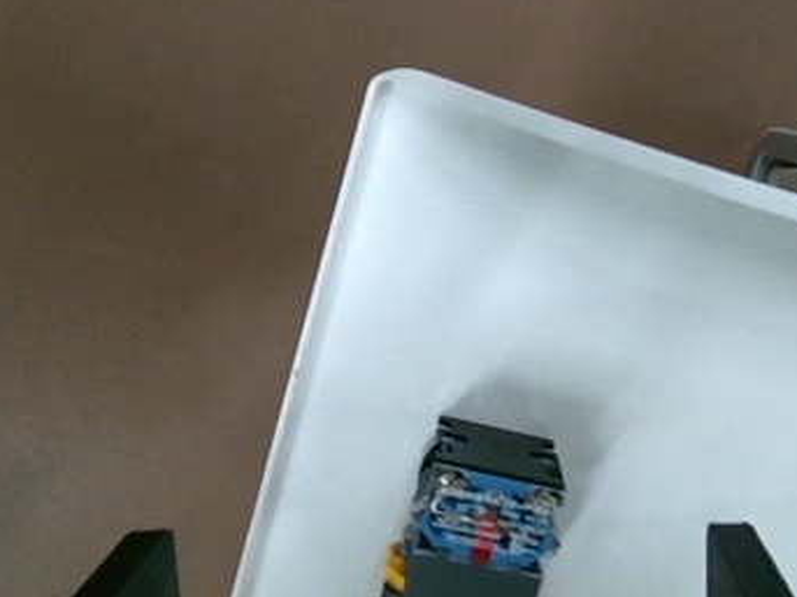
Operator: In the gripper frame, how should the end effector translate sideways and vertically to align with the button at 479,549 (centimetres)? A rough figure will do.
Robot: 1 centimeter to the right, then 3 centimeters down
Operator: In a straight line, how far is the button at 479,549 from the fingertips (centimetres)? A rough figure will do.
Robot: 6 centimeters
